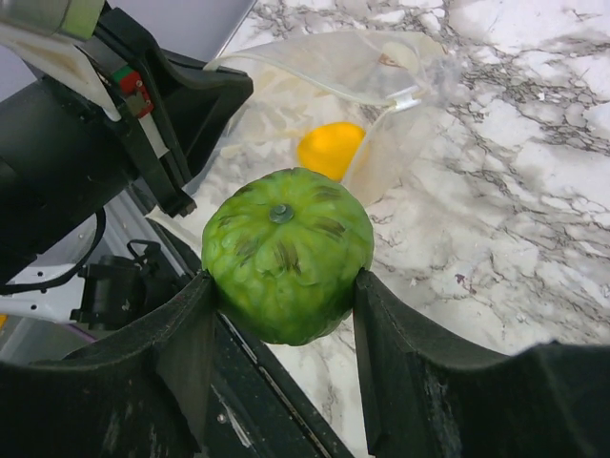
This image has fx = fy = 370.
### Is the distance from the camera to the spot at pixel (x=558, y=231) smaller than the distance from the camera to the spot at pixel (x=464, y=146)? (Y/N)
Y

### Camera-to-spot at pixel (x=522, y=318) range (m)? Round it. Reply in plain English.
The distance from the camera to the spot at pixel (x=522, y=318) comes out to 0.33 meters.

### Which is the far one, the spot at pixel (x=594, y=19) or the spot at pixel (x=33, y=201)? Reply in plain English.
In this photo, of the spot at pixel (x=594, y=19) and the spot at pixel (x=33, y=201), the more distant one is the spot at pixel (x=594, y=19).

### Tell me the distance from the viewpoint to the spot at pixel (x=498, y=324). Give it in m. Round it. Reply in plain English.
The spot at pixel (x=498, y=324) is at a depth of 0.34 meters.

### How far does the spot at pixel (x=558, y=272) lie from the point of view of this shot (m)? Round it. Reply in plain English.
Looking through the camera, the spot at pixel (x=558, y=272) is about 0.33 meters away.

### What is the true 3D distance from the spot at pixel (x=522, y=318) to the spot at pixel (x=33, y=201) (m)? Round it. Reply in plain English.
The distance from the spot at pixel (x=522, y=318) to the spot at pixel (x=33, y=201) is 0.37 meters.

